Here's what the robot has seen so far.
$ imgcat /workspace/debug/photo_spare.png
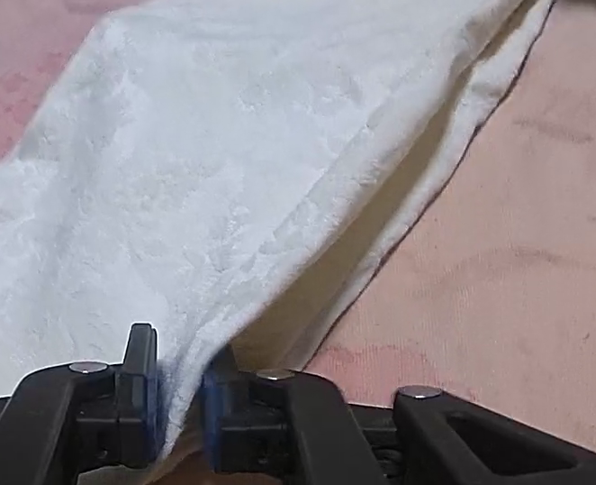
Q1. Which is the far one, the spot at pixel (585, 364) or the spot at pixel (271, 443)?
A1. the spot at pixel (585, 364)

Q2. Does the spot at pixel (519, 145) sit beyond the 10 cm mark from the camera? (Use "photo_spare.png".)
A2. yes

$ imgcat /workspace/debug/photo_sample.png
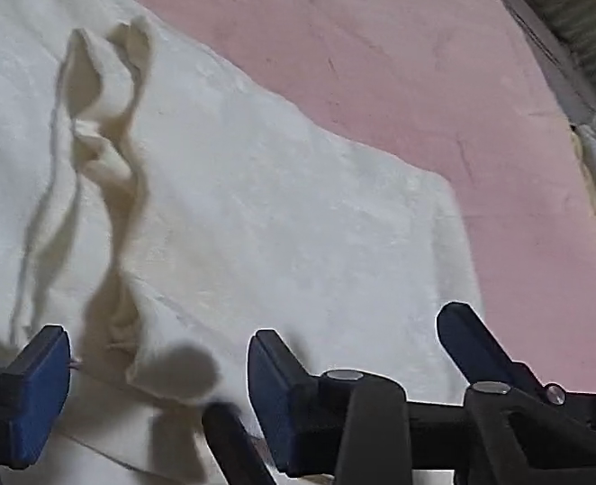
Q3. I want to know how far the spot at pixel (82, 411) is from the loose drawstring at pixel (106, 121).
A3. That's roughly 10.2 cm.

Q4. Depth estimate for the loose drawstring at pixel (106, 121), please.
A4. 21.9 cm, roughly.

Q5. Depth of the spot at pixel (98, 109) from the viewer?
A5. Approximately 21.8 cm.

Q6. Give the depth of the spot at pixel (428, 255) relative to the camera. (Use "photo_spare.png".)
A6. About 18.0 cm.

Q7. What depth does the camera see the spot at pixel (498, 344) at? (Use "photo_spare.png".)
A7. Somewhere near 15.5 cm.

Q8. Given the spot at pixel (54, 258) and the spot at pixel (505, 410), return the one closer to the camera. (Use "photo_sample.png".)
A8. Should be the spot at pixel (505, 410).

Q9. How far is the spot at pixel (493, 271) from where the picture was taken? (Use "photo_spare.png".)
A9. Its depth is about 17.0 cm.

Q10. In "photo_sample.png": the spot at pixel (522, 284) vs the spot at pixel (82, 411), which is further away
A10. The spot at pixel (522, 284) is deeper.

